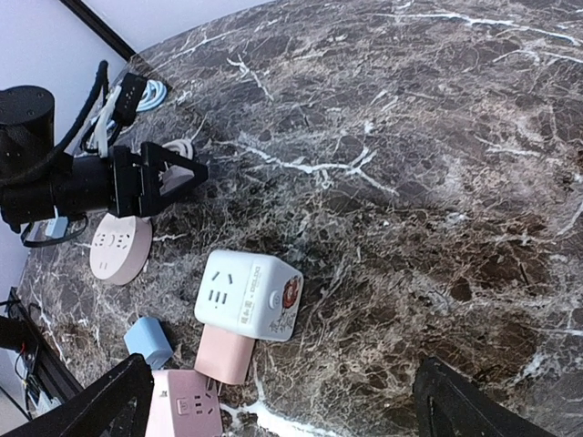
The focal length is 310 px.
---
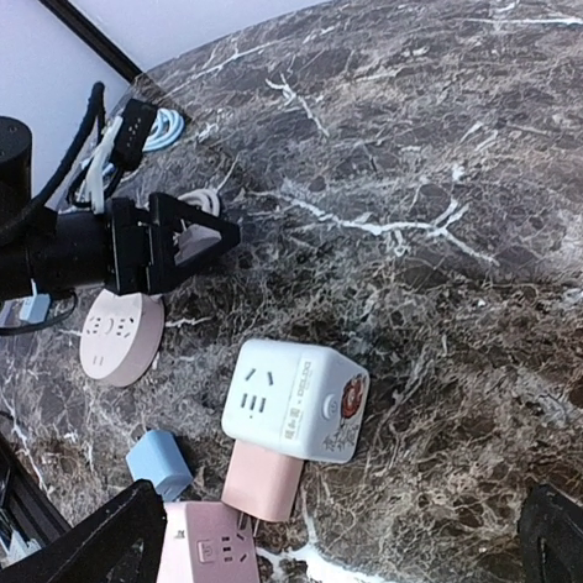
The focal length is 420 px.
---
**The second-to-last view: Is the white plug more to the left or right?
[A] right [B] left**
[B]

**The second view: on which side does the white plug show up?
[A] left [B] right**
[A]

